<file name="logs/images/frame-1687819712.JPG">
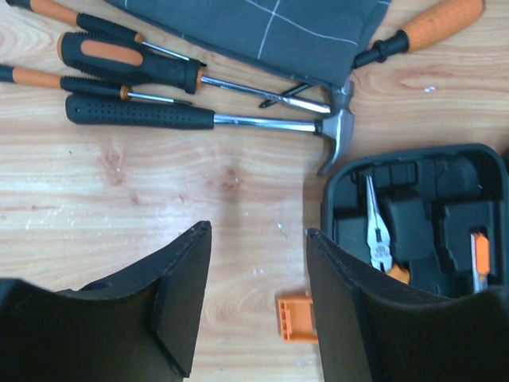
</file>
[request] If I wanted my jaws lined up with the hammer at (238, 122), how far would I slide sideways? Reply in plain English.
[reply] Lining my fingers up with the hammer at (238, 122) takes a sideways move of 1.7 cm left.
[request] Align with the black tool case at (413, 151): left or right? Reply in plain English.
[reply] To reach the black tool case at (413, 151), the hand has to go right.
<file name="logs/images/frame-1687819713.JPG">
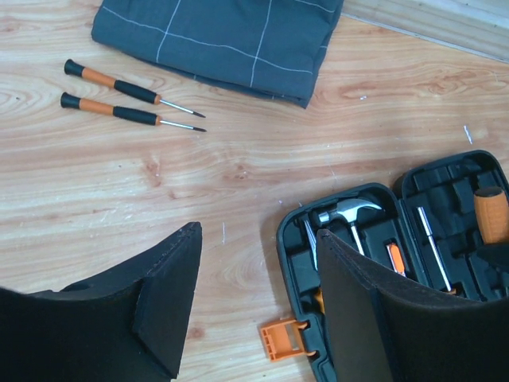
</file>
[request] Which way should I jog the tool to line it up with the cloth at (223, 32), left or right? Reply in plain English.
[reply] Aligning the TCP with the cloth at (223, 32) requires a shift to the left.
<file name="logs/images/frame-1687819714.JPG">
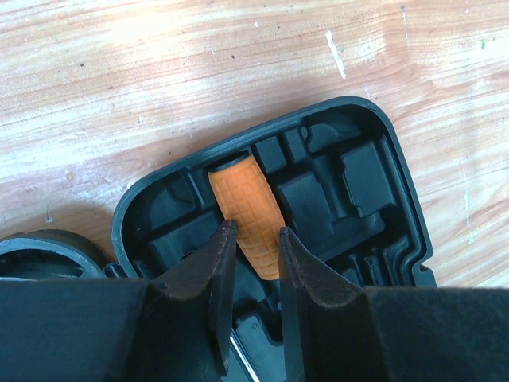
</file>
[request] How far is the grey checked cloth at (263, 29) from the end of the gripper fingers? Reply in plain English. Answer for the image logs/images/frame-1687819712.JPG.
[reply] The distance from the fingertips to the grey checked cloth at (263, 29) is 15.0 cm.
